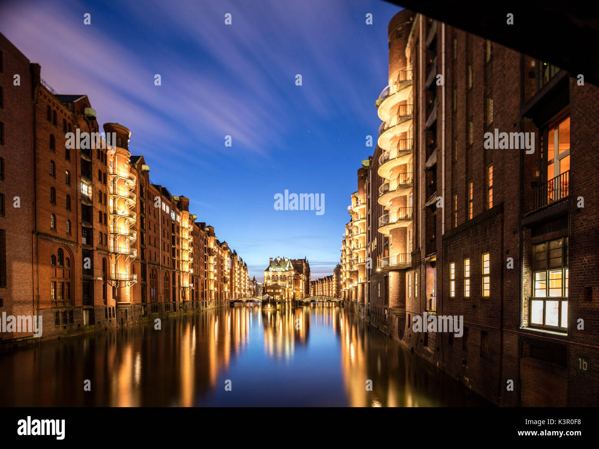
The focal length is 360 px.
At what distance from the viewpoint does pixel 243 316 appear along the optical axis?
238ft

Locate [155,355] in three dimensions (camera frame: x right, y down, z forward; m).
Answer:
(-9.97, 9.08, 24.93)

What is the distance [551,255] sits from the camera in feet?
34.0

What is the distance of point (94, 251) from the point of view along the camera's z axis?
136 ft

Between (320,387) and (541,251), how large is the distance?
11241 millimetres

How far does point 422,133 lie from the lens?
2471cm

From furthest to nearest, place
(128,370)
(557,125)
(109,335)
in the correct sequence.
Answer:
(109,335) > (128,370) > (557,125)

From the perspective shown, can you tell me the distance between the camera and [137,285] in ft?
177

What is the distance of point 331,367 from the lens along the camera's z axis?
70.9 feet

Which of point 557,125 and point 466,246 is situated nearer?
point 557,125

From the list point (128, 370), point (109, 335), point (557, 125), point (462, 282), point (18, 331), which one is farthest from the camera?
point (109, 335)

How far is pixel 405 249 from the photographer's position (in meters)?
29.5

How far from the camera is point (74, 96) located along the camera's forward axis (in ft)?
133

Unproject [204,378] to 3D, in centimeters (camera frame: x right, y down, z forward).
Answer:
(-486, 784, 1837)

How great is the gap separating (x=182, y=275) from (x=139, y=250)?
25.2 metres

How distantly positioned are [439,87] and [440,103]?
951mm

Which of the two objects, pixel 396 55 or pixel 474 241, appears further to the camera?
pixel 396 55

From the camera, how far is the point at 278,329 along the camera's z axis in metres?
46.3

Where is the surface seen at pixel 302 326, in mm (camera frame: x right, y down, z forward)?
(395, 14074, 49874)

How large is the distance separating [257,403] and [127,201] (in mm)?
42098

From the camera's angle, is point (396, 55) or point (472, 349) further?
point (396, 55)

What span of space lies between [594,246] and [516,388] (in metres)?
5.60

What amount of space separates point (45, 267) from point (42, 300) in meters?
2.94
